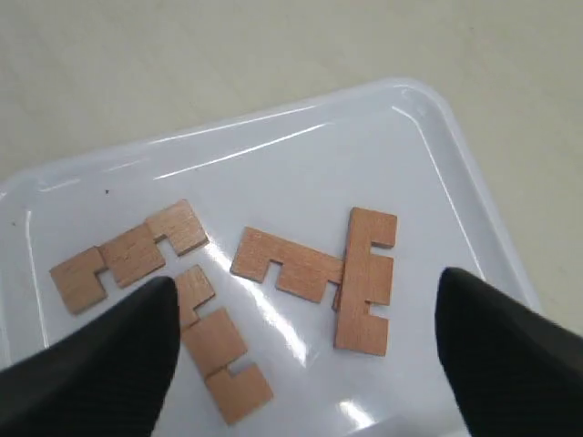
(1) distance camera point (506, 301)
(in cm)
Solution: approx. 9.7 cm
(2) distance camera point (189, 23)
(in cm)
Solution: approx. 27.8 cm
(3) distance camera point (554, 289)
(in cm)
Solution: approx. 25.3 cm
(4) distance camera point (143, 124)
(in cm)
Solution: approx. 25.5 cm
